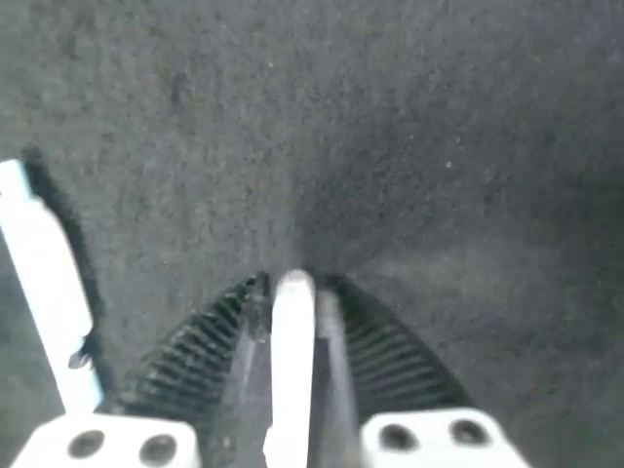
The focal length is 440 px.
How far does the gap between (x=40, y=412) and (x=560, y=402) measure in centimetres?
19.4

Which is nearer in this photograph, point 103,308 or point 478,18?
point 478,18

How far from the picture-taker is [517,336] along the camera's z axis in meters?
0.147

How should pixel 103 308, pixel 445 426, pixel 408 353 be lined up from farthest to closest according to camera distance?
1. pixel 103 308
2. pixel 408 353
3. pixel 445 426

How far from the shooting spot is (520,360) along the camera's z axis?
151 mm

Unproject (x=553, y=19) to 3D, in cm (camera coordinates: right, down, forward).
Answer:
(5.6, -5.2, 10.6)

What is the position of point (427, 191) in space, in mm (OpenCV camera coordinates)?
(30, -12, 126)

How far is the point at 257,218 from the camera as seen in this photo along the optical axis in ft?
0.430

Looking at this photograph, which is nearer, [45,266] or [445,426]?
[445,426]

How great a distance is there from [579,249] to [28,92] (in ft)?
0.532

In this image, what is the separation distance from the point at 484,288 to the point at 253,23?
10.1 centimetres

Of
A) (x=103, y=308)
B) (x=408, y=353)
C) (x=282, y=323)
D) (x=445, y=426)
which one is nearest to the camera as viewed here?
(x=445, y=426)

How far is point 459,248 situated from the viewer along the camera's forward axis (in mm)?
133

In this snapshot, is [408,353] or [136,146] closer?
[408,353]

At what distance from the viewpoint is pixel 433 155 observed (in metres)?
0.121

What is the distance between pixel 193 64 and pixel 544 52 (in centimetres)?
8.8

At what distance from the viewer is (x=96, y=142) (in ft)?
0.403

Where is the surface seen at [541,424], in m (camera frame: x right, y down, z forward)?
(0.081, 0.070, 0.163)

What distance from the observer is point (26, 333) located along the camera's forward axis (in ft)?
0.501

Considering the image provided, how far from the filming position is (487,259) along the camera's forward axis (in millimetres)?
135

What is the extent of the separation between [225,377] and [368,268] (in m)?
0.060

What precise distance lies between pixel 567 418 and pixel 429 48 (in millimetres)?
141

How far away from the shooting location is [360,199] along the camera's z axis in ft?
0.418
